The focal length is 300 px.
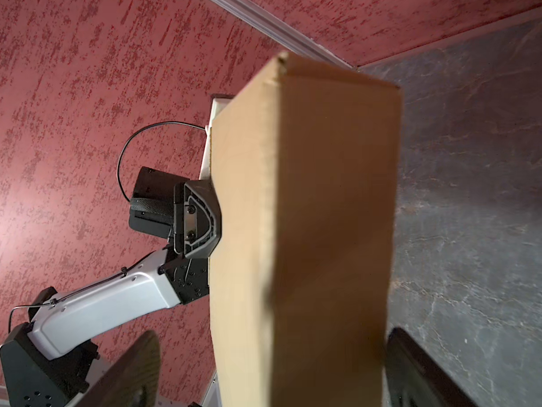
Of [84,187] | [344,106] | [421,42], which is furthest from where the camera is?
[84,187]

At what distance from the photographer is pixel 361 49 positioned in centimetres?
67.0

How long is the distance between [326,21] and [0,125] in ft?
2.386

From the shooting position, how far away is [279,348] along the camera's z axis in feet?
0.289

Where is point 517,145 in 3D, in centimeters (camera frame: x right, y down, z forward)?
(26.5, -5.9, 32.1)

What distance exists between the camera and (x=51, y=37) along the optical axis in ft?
2.000

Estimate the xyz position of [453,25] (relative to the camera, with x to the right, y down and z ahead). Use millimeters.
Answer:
(296, -271, 466)

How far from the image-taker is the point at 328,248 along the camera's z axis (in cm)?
8.8

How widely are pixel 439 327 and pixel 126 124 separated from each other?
2.282ft

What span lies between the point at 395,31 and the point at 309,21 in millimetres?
194

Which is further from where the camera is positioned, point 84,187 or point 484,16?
point 84,187

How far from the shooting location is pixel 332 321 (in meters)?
0.092

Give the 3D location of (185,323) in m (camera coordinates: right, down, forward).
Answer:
(-0.233, 0.299, 0.839)

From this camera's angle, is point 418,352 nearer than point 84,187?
Yes

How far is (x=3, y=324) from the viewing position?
2.334ft

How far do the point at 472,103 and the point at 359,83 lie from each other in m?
0.400

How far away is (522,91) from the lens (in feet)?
1.096

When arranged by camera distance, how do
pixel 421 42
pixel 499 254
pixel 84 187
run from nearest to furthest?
pixel 499 254, pixel 421 42, pixel 84 187

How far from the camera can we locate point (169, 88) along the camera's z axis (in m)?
0.695

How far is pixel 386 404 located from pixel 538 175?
285 millimetres

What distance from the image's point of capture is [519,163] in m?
0.315

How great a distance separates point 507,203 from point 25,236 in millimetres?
885

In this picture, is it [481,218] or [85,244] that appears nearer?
[481,218]
